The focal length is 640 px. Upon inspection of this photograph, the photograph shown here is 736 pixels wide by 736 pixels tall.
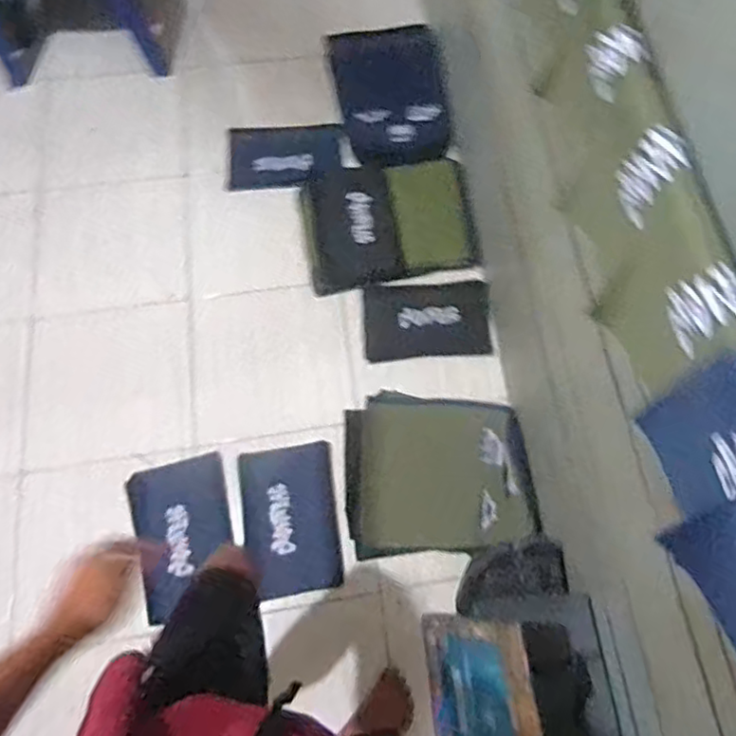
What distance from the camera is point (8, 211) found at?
189.6cm

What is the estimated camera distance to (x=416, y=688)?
1.445m

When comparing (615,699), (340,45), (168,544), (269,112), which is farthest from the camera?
(269,112)

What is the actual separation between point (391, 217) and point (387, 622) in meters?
1.015

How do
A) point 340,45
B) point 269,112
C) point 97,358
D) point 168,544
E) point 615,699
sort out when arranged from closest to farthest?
point 615,699
point 168,544
point 97,358
point 340,45
point 269,112

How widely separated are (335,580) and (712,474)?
115.8cm

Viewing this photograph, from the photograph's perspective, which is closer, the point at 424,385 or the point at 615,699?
the point at 615,699

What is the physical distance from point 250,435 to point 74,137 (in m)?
1.171

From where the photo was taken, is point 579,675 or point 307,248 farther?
point 307,248

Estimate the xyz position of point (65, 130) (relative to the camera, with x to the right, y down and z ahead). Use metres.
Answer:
(-0.940, -0.752, 2.066)

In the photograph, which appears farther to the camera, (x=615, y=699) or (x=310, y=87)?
(x=310, y=87)

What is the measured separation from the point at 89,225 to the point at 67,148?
0.376 metres

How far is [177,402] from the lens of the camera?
1.693 metres

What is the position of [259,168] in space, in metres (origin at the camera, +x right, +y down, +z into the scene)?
(-0.312, -0.587, 1.871)

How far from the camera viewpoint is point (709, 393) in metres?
0.488

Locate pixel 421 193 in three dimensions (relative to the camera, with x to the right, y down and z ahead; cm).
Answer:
(15.4, -49.5, 177.3)

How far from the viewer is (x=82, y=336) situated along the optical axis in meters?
1.778

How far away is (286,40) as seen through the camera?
2.227 meters

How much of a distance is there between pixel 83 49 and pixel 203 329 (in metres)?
1.027

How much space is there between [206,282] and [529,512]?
40.69 inches

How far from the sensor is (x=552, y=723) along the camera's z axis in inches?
48.01

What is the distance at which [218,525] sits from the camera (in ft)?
5.191

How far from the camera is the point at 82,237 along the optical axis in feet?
6.128
